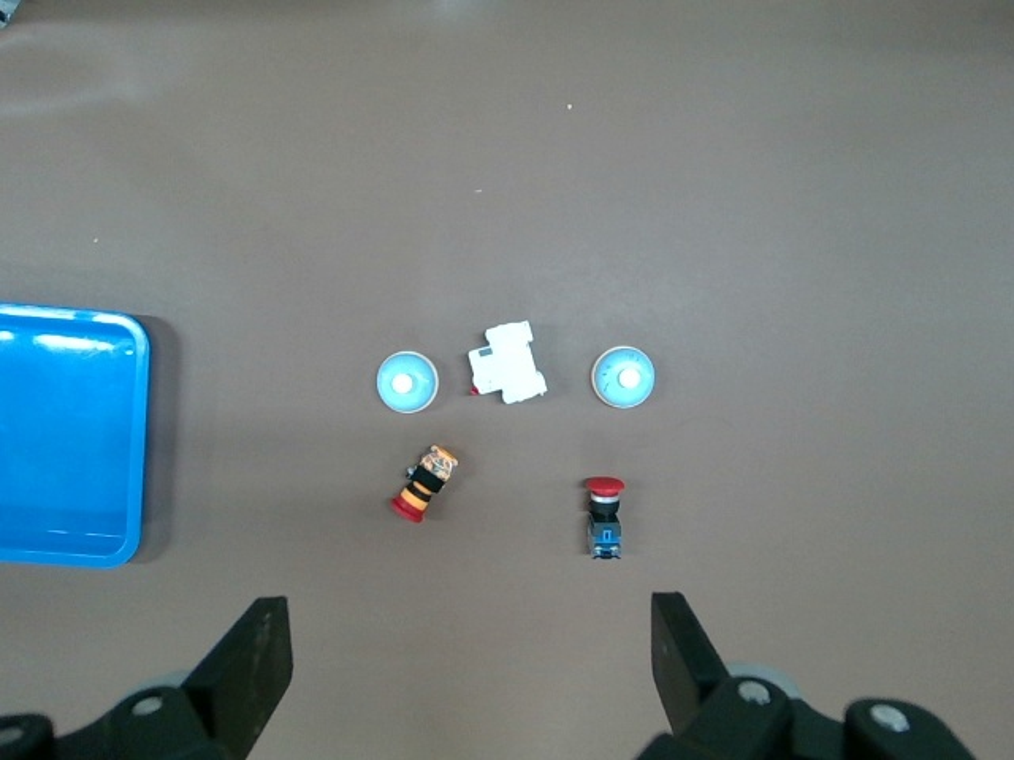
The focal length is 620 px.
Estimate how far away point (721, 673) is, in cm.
11.6
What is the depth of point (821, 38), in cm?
62.8
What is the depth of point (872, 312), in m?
0.642
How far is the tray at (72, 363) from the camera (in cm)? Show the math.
Real size ~ 26.2 cm
Edge pixels: (63, 564), (76, 309)
Apparent size = sqrt((76 - 63)**2 + (564 - 309)**2) = 255 px
Distance from the camera = focal length * real size / apparent size = 620 * 26.2 / 255 = 63.7 cm
